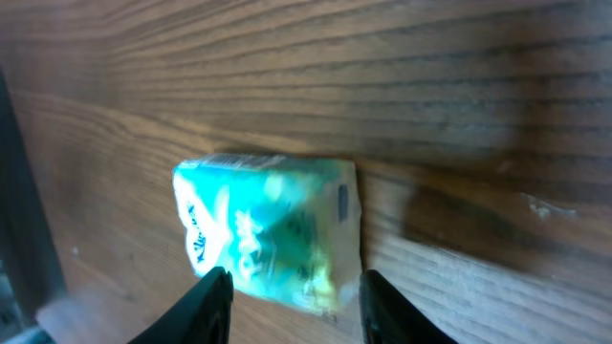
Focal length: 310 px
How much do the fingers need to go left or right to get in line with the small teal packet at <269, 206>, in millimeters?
Left 11 mm
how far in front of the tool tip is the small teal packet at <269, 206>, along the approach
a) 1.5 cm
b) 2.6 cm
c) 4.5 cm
a)
